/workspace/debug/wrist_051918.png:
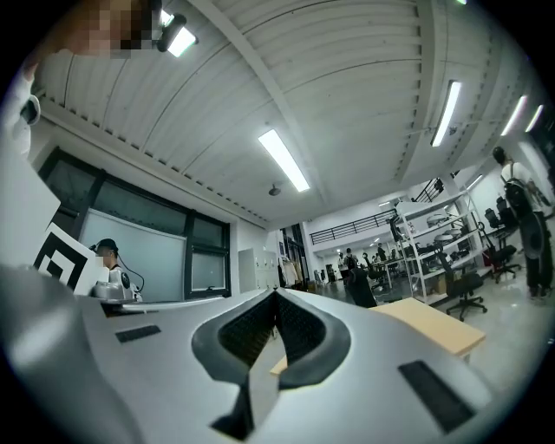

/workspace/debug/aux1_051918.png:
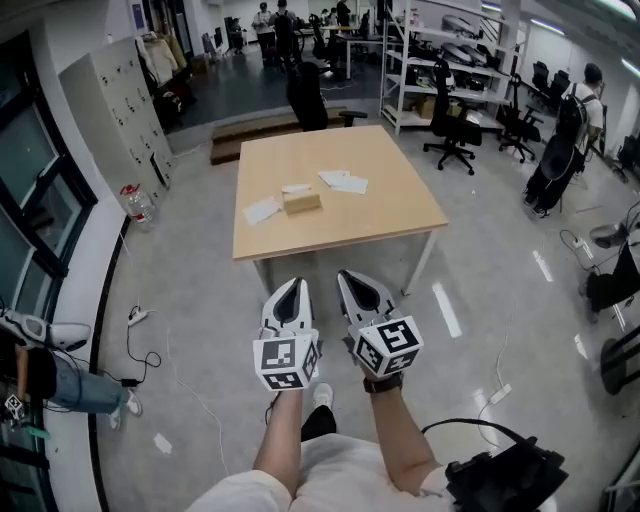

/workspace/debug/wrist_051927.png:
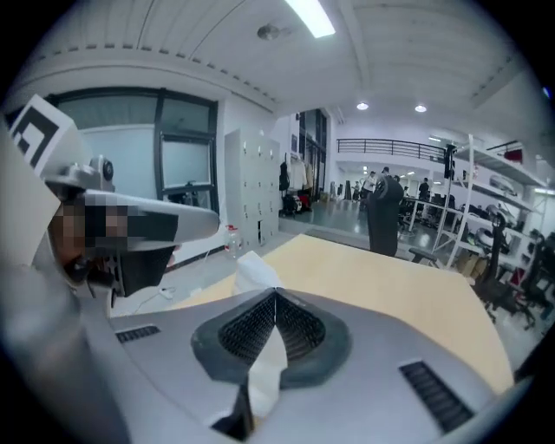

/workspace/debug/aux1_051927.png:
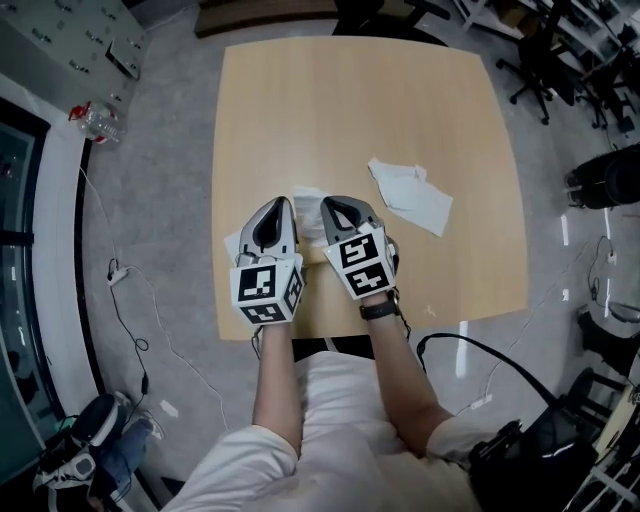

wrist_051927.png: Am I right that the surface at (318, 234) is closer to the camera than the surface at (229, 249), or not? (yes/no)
no
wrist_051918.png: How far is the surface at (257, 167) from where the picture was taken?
1.91 m
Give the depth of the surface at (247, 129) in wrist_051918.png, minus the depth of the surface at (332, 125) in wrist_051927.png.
-3.01 m
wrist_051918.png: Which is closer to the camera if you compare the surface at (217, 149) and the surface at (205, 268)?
the surface at (217, 149)
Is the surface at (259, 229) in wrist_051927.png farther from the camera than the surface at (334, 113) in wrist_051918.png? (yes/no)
yes
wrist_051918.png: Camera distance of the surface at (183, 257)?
1.89 m
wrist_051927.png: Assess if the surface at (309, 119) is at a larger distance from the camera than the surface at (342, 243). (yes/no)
yes
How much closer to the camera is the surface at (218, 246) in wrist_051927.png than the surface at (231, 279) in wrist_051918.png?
0.34 m
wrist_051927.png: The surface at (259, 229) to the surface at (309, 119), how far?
4.43 m
